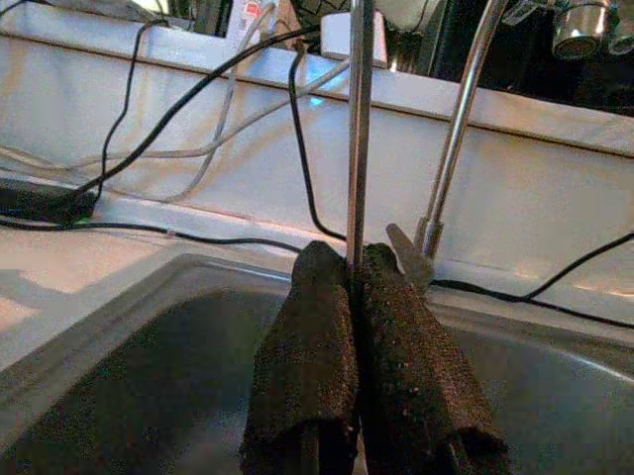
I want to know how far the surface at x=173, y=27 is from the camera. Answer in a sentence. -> The distance from the camera to the surface at x=173, y=27 is 47.5 cm.
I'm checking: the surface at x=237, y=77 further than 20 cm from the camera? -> yes
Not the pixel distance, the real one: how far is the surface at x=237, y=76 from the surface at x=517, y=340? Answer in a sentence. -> The surface at x=237, y=76 and the surface at x=517, y=340 are 41.6 cm apart.
